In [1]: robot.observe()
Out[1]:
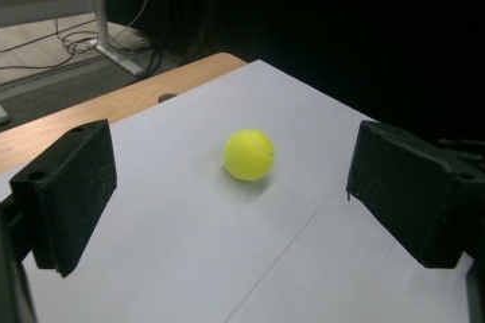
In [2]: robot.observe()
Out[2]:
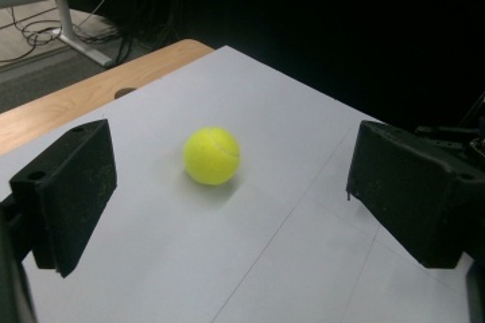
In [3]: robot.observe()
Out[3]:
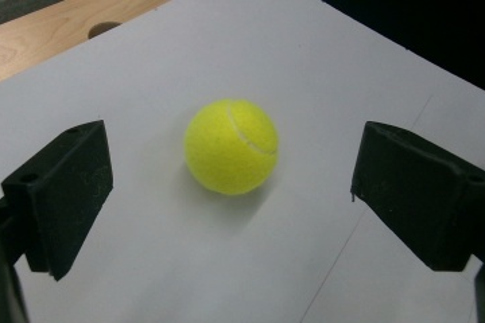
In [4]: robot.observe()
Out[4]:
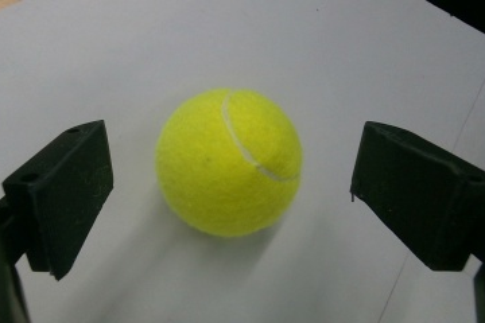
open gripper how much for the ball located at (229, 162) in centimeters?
About 5.9 cm

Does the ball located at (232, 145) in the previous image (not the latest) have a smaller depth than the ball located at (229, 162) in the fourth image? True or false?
False

